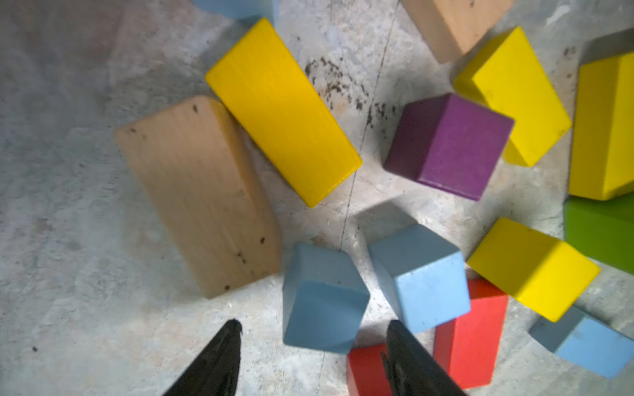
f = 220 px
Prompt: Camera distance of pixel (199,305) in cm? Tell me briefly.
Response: 11.5cm or so.

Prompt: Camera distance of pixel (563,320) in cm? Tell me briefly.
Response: 13.7cm or so.

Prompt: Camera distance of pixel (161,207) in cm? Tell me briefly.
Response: 7.2cm or so.

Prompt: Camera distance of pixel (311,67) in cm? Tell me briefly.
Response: 9.3cm or so.

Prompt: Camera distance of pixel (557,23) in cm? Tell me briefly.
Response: 10.0cm or so.

